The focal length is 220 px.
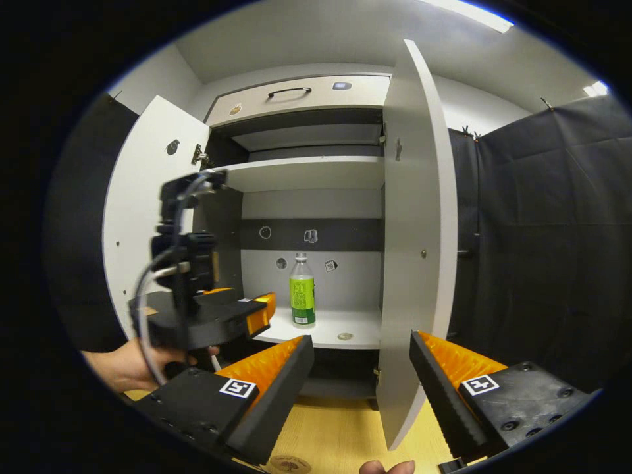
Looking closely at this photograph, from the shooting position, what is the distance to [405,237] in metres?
0.246

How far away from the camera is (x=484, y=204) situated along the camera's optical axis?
2.724ft

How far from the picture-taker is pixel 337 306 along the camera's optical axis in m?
0.711

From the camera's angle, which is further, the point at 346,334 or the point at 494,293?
the point at 494,293

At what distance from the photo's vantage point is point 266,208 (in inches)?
29.71

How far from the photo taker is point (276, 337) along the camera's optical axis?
18.19 inches

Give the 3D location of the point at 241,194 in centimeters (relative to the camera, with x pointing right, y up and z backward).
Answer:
(-28.7, 17.9, -75.2)

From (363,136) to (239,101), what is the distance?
1.325 ft

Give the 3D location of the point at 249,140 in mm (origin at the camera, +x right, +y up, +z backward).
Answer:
(-237, 361, -620)

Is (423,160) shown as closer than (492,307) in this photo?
Yes

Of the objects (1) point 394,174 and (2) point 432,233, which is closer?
(2) point 432,233

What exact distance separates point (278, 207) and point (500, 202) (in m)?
1.017

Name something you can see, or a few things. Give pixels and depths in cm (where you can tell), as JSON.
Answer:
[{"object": "bottle", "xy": [303, 291], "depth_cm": 53.2}, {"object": "small round disc", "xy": [345, 336], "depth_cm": 47.2}, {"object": "round coaster", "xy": [288, 464]}, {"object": "wooden tabletop", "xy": [343, 428]}]

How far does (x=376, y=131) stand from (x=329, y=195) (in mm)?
293

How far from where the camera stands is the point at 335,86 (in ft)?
1.345

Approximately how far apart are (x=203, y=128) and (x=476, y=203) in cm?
123.3

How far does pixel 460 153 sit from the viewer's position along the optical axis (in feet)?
2.889

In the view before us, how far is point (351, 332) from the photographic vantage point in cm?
49.6
